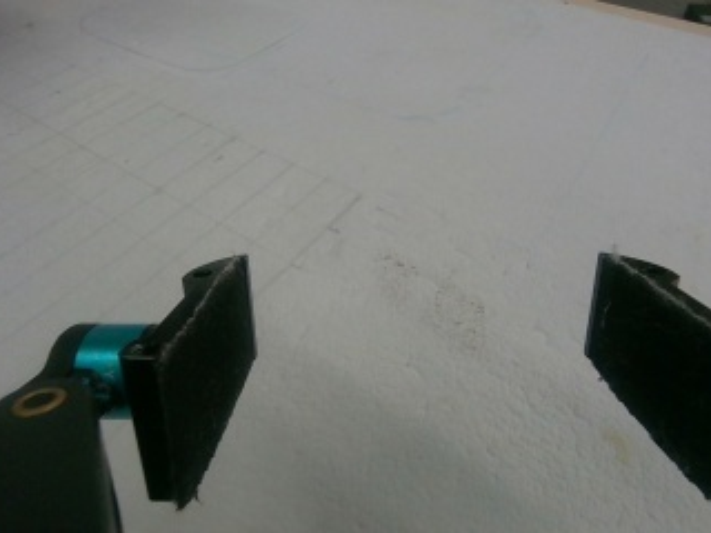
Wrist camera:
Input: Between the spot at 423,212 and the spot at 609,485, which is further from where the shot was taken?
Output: The spot at 423,212.
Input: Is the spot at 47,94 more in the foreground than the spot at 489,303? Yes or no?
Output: No.
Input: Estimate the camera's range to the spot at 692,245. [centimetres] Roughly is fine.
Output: Roughly 19 cm.
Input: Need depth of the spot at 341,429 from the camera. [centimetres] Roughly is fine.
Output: Roughly 14 cm.
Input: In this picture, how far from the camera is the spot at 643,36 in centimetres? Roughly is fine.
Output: Roughly 31 cm.
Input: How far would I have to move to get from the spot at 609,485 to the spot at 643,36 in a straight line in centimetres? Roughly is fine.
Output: Roughly 30 cm.
